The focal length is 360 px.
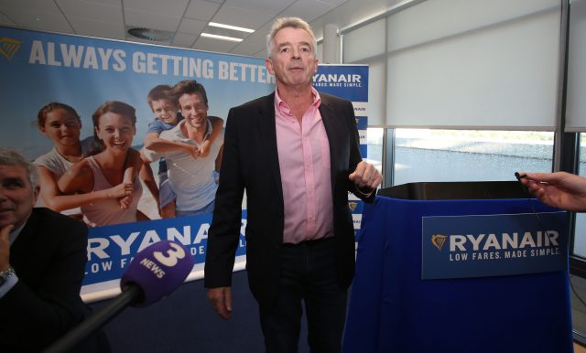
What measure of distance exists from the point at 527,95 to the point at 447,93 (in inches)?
36.0

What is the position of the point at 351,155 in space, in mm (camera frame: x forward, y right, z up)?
(1395, 224, 79)

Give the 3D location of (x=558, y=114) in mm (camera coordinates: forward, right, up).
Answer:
(3062, 2254, 524)

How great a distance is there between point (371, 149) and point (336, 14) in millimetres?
2057

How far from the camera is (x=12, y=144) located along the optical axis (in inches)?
85.7

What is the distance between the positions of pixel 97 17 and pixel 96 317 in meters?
6.06

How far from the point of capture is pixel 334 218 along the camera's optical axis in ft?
4.21

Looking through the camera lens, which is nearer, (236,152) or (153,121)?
(236,152)

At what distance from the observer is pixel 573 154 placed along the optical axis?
305 centimetres

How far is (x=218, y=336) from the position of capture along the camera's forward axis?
7.38ft

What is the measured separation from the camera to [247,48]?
705 centimetres

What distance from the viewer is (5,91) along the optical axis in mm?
2141

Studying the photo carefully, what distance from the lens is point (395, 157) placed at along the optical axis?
5.25 m

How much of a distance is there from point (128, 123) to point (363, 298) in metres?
2.25

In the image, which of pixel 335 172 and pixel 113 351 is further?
pixel 113 351

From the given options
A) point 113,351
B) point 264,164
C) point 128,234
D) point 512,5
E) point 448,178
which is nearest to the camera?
point 264,164

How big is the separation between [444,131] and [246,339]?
3.63 meters

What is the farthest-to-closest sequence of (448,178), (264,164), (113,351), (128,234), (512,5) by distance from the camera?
(448,178), (512,5), (128,234), (113,351), (264,164)

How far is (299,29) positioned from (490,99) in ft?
10.1

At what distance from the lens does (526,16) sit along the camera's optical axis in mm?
3279

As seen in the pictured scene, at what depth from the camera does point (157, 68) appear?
2.55 m

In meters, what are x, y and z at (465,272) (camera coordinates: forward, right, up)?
(0.71, 0.34, -0.19)

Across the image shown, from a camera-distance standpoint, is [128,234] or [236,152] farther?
[128,234]
